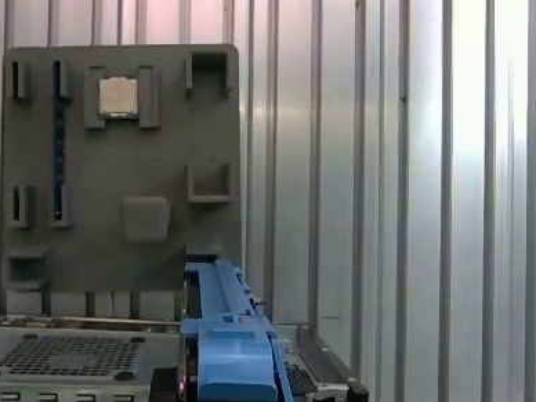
Question: 0.6 inches wide hole, the small square silver chip pass or not
Format: JSON
Answer: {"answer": false}

Question: From where this photo was taken, how far away is the grey moulded tray? [inches] Format: JSON
Answer: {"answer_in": 19.0}

